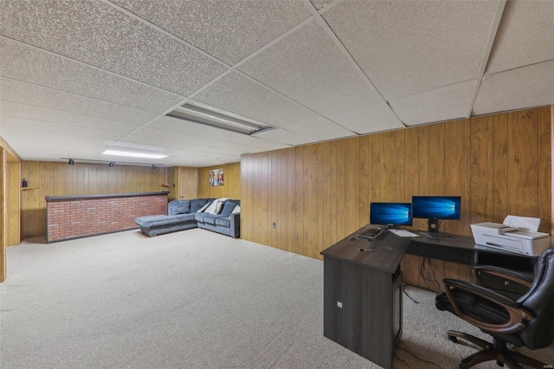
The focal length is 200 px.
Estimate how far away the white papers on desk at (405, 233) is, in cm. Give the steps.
Opposite edges: (388, 229), (419, 235)
Actual size ≈ 38.1 cm
Size in the image = √((419 − 388)² + (235 − 229)²) = 32 px
Depth = focal length × actual size / size in the image = 200 × 38.1 / 32 = 238.1 cm
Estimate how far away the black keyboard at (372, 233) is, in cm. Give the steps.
Opposite edges: (358, 237), (383, 229)
Actual size ≈ 32.0 cm
Size in the image = √((383 − 358)² + (237 − 229)²) = 26 px
Depth = focal length × actual size / size in the image = 200 × 32.0 / 26 = 246.2 cm
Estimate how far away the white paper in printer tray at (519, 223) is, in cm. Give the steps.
Opposite edges: (504, 218), (540, 225)
Actual size ≈ 35.0 cm
Size in the image = √((540 − 504)² + (225 − 218)²) = 37 px
Depth = focal length × actual size / size in the image = 200 × 35.0 / 37 = 189.2 cm
